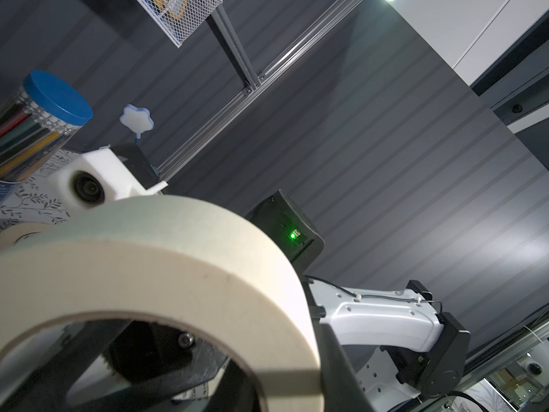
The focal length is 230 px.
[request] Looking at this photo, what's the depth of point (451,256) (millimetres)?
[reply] 662 mm
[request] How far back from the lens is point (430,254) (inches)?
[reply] 26.7 in
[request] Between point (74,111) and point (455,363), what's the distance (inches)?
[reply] 23.3 in
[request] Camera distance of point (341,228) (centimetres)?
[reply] 74.6 cm
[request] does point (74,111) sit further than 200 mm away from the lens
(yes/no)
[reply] Yes
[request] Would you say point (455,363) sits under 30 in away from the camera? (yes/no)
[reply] Yes
